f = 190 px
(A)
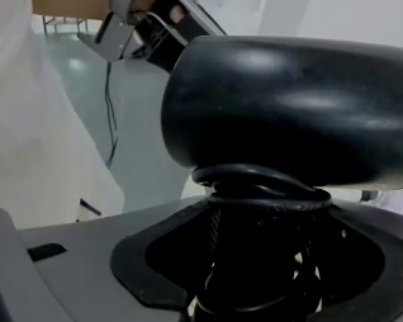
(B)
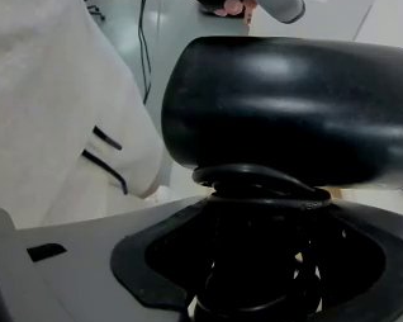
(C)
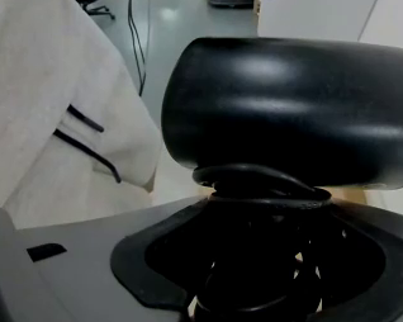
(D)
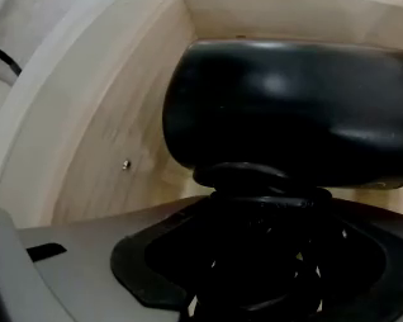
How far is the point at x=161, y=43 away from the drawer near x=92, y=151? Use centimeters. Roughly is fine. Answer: 8
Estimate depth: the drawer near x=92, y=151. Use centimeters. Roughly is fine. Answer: 10
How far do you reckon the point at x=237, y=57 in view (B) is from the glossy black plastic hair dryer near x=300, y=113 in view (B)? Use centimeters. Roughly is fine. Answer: 4
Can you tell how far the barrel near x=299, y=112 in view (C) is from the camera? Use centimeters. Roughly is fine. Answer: 7
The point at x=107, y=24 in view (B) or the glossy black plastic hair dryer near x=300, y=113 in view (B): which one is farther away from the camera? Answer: point at x=107, y=24 in view (B)
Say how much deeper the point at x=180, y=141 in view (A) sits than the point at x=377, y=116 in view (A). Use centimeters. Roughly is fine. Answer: 4
